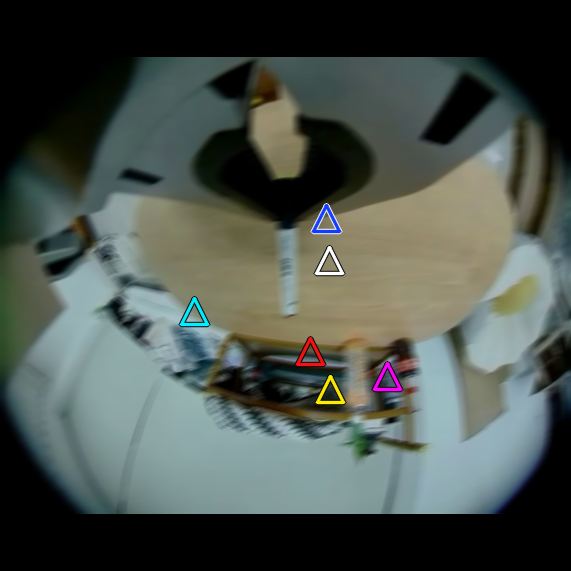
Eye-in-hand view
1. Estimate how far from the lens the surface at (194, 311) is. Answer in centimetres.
45.0
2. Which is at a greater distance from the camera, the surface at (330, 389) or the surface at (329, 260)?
surface at (330, 389)
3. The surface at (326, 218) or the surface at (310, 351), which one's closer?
surface at (326, 218)
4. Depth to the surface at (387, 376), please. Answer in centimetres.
61.6
